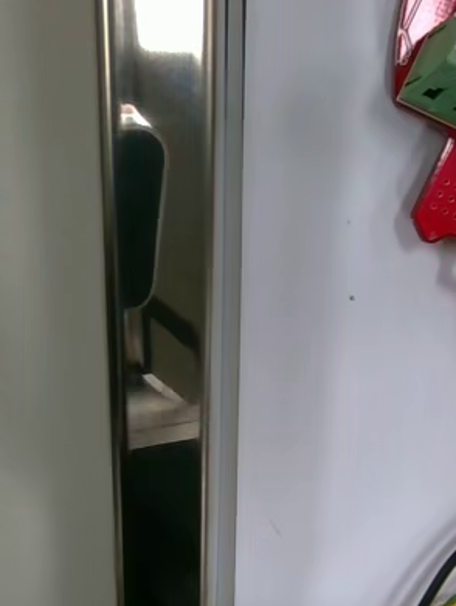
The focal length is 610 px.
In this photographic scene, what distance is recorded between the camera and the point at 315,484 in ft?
0.419

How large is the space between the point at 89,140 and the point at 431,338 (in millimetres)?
75

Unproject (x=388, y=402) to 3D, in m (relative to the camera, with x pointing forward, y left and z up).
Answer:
(0.126, -0.032, -0.020)

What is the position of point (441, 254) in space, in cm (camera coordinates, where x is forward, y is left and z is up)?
(12.2, -4.0, 0.9)

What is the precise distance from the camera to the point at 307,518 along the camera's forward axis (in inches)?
5.08

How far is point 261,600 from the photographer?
0.132m

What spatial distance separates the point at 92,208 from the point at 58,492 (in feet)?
0.187

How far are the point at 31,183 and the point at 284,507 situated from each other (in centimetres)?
8.2

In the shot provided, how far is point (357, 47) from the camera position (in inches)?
4.40

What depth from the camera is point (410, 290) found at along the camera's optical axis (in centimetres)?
12.2

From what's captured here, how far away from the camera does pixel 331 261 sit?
0.390 feet

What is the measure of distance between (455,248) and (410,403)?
3.2 cm

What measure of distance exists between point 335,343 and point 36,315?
5.8 cm

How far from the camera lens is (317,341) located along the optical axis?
0.399ft

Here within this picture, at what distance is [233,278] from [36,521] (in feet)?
0.210

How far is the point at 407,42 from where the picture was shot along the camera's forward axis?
112 mm

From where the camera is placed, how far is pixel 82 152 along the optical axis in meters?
0.108

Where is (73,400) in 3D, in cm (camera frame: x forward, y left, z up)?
(11.6, 3.0, -1.9)
